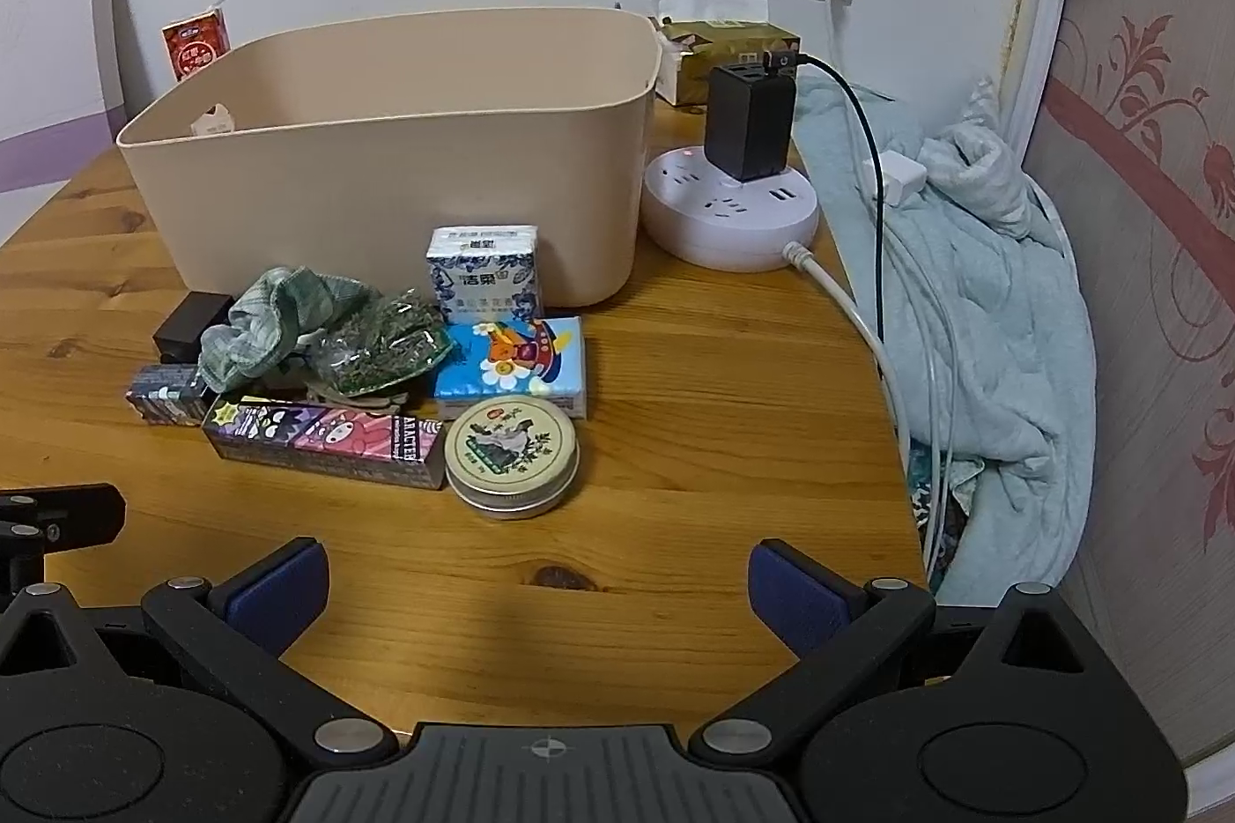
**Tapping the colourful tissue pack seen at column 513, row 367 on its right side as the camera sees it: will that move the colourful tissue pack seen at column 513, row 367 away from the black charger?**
yes

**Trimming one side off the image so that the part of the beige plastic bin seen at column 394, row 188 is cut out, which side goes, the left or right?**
left

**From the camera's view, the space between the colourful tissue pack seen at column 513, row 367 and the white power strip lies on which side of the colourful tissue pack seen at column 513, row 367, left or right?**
right

